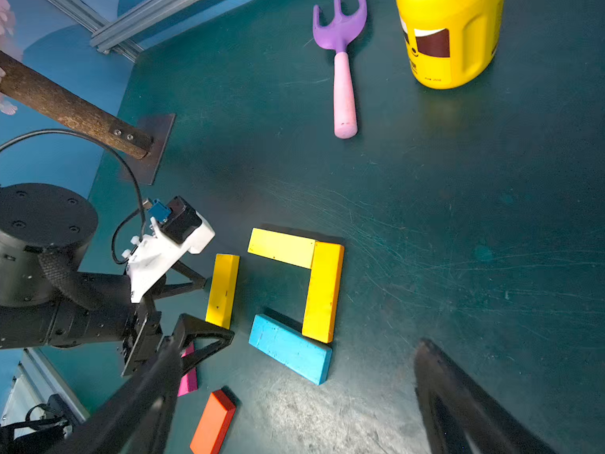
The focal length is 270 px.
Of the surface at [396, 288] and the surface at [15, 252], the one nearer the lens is the surface at [15, 252].
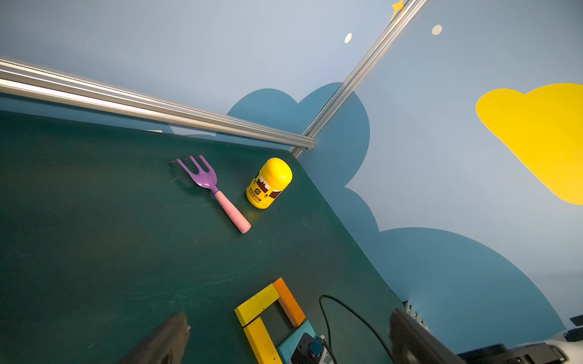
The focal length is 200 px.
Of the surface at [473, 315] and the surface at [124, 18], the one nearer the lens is the surface at [124, 18].
